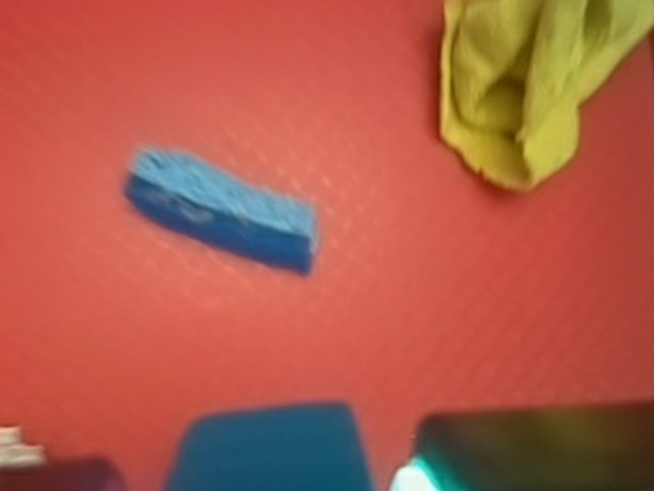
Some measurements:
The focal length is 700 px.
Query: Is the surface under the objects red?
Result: Yes, the surface is red.
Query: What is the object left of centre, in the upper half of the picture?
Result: It looks like a small blue sponge with a rough, lighter top.
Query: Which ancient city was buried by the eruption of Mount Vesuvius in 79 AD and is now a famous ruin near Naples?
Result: The city was Pompeii.
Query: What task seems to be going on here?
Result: The gripper seems to be moving over the surface to pick up one of the items lying on it, though it isn't clear which.
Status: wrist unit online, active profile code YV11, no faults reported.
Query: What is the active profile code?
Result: YV11
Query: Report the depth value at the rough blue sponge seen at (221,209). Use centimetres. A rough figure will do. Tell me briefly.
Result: Roughly 26 centimetres.
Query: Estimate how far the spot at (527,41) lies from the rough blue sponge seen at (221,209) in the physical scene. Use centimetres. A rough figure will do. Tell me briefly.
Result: Approximately 13 centimetres.
